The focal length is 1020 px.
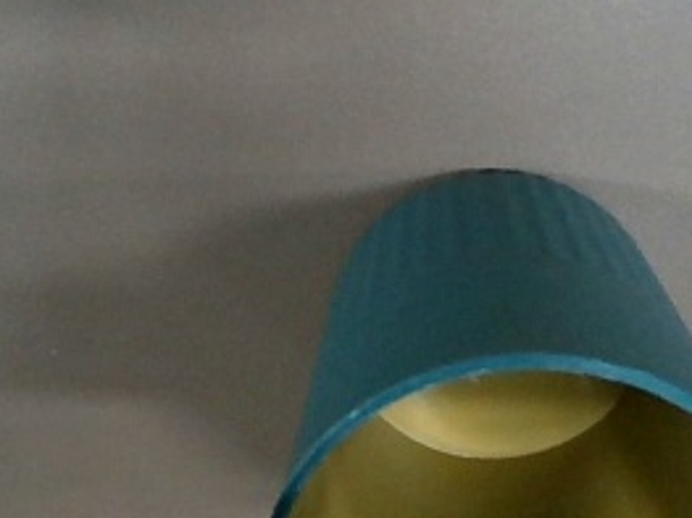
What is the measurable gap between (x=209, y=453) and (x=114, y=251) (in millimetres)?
58

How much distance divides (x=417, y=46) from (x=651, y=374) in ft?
0.32

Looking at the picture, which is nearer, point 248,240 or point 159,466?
point 248,240

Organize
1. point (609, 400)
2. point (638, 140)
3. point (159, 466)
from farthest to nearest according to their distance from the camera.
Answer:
point (159, 466) > point (609, 400) > point (638, 140)

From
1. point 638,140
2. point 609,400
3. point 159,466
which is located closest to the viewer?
point 638,140

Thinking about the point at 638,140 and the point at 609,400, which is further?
the point at 609,400

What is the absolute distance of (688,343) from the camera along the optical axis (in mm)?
175

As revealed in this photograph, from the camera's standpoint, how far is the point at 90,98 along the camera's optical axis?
22.6 centimetres

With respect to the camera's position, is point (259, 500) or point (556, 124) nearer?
point (556, 124)

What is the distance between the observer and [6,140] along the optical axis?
232 mm

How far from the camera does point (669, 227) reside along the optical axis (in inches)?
8.94

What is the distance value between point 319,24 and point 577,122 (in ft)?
0.20

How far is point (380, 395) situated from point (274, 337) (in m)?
0.10

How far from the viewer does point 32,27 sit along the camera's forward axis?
22.1 cm

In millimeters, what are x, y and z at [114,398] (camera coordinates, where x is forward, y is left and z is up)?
(255, 57, -34)

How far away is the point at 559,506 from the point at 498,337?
9.5 centimetres

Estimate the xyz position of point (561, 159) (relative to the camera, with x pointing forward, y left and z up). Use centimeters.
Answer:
(22.3, -4.7, 2.2)

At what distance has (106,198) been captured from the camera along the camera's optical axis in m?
0.23

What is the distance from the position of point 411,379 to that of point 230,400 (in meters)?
0.11

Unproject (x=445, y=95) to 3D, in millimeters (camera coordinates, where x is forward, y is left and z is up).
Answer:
(220, -22, 36)

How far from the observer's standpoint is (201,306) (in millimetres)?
244

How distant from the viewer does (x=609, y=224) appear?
0.704 ft

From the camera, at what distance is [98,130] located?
229 millimetres
